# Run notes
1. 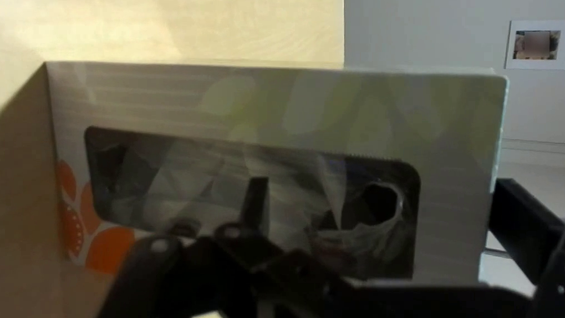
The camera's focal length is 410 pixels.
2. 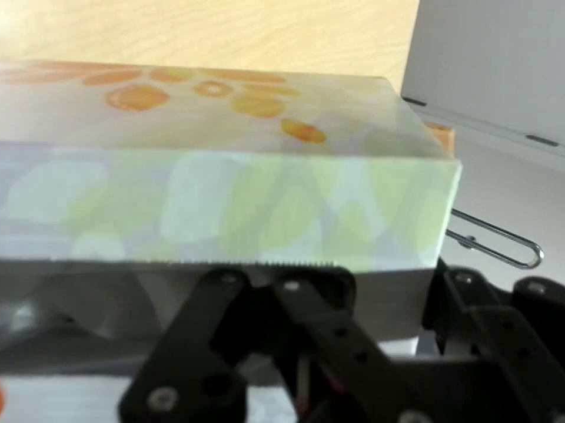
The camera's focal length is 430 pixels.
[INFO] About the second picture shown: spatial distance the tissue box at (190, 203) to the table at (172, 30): 27.8 cm
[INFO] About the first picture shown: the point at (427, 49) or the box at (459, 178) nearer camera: The box at (459, 178)
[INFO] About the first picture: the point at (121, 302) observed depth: 9.0 cm
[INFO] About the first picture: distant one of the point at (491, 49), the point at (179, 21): The point at (491, 49)
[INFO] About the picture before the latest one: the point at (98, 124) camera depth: 21.6 cm
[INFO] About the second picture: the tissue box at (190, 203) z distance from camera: 12.0 cm
